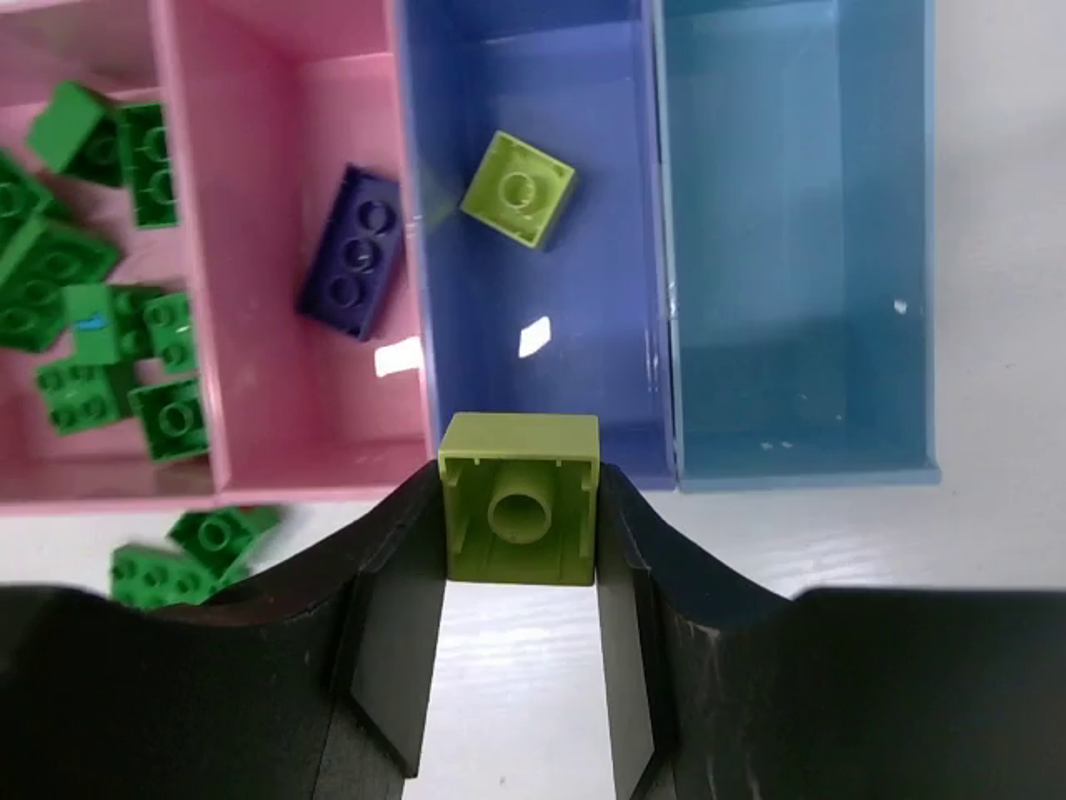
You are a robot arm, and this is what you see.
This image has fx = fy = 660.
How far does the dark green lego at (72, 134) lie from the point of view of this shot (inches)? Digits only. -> 9.7
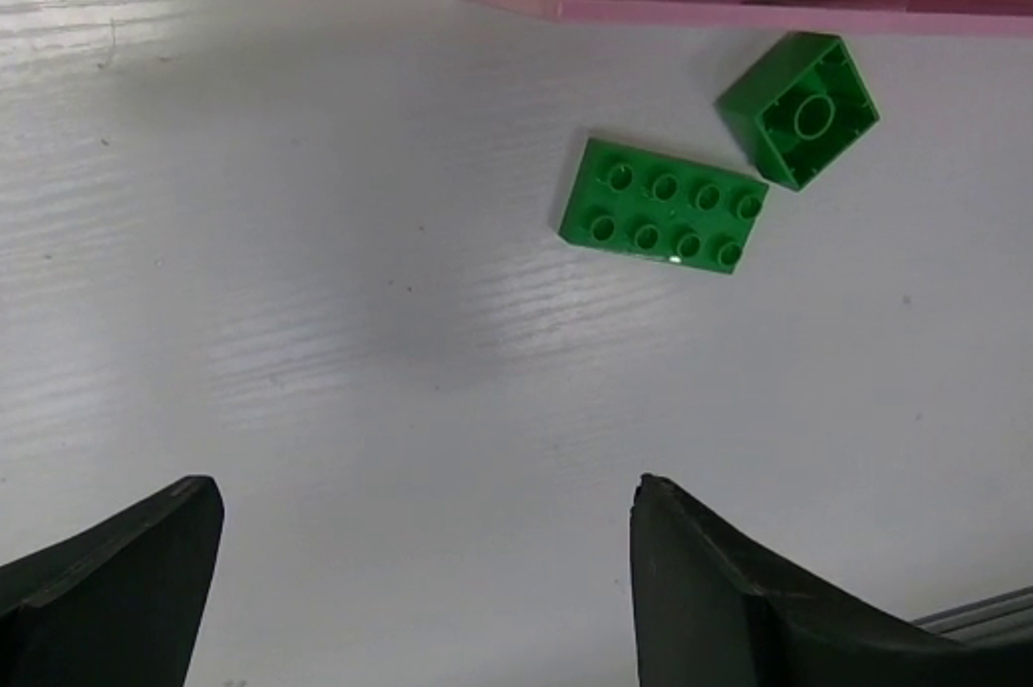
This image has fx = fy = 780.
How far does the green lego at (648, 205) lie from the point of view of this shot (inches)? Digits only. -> 9.6
